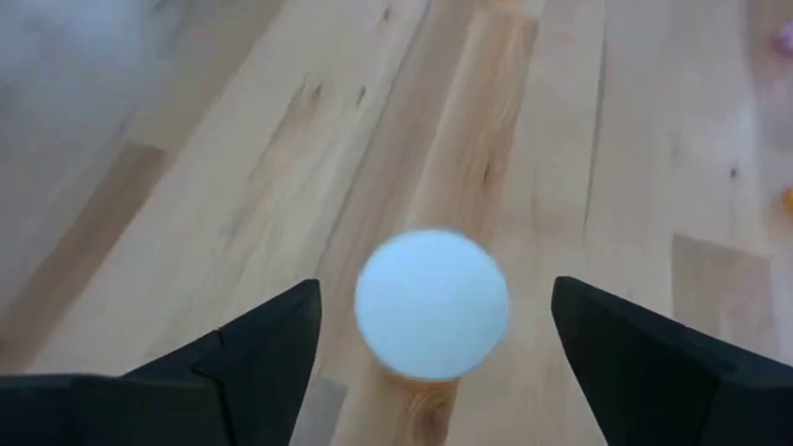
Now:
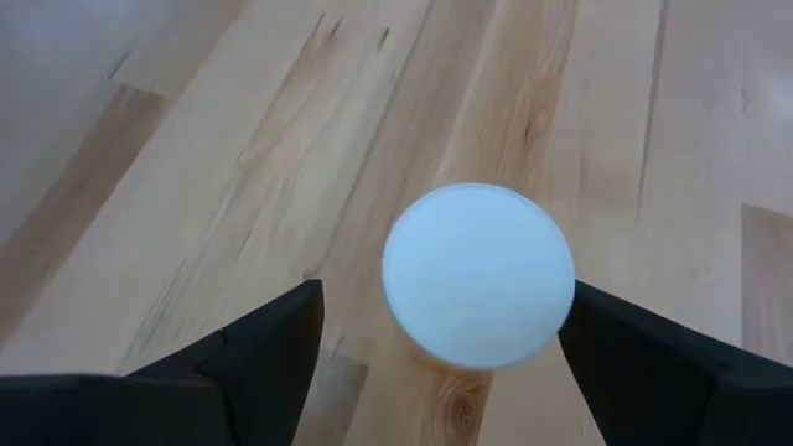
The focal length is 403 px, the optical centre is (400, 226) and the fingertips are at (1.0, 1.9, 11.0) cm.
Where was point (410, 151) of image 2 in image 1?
[384, 197]
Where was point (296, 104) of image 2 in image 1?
[284, 156]
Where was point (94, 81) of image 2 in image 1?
[103, 138]
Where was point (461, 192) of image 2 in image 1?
[423, 238]
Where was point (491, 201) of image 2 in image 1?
[445, 245]
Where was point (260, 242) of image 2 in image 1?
[253, 278]
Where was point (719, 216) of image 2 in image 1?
[652, 244]
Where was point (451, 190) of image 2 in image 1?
[415, 235]
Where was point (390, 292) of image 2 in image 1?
[362, 320]
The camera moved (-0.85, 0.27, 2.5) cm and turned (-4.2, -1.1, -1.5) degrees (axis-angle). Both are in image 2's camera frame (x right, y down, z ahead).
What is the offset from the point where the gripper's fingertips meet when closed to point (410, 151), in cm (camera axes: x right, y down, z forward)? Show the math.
Same point in image 1: (384, 197)
Lens distortion: small
Corrected for the turn = (384, 197) rotated by (4.2, 1.1, 1.5) degrees = (393, 167)
Disparity in x = 393 - 410 = -17 px
Pixels from centre = 393 - 400 = -7 px
Depth = (focal length * move right - pixels from centre * move ahead) / disparity = (403 * (-0.85) - (-7) * 2.5) / (-17) = (-342.55 - (-17.5)) / (-17) = -325.05 / (-17) = 19.1 cm
Right of the camera = (x - centre x) * depth / focal length = (410 - 400) * 19.1 / 403 = 0.5 cm
Down from the camera = (y - centre y) * depth / focal length = (151 - 226) * 19.1 / 403 = -3.6 cm
From the fingertips = (right, down, depth) - fingertips = (0.5, -3.6, 19.1) - (1.0, 1.9, 11.0) = (-0.5, -5.5, 8.1) cm
Is that point where the fingertips would close? no
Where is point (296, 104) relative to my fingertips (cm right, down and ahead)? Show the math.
Same point in image 1: (284, 156)
Lens distortion: small
Corrected for the turn = (284, 156) rotated by (4.2, 1.1, 1.5) degrees = (293, 123)
Disparity in y = 123 - 104 = 19 px
Pixels from centre = 123 - 226 = -103 px
Depth = (focal length * move down - pixels from centre * move ahead) / disparity = (403 * 0.27 - (-103) * 2.5) / 19 = (108.81 - (-257.5)) / 19 = 366.31 / 19 = 19.3 cm
Right of the camera = (x - centre x) * depth / focal length = (296 - 400) * 19.3 / 403 = -5.0 cm
Down from the camera = (y - centre y) * depth / focal length = (104 - 226) * 19.3 / 403 = -5.8 cm
From the fingertips = (right, down, depth) - fingertips = (-5.0, -5.8, 19.3) - (1.0, 1.9, 11.0) = (-6.0, -7.7, 8.3) cm
Is that point where the fingertips would close? no
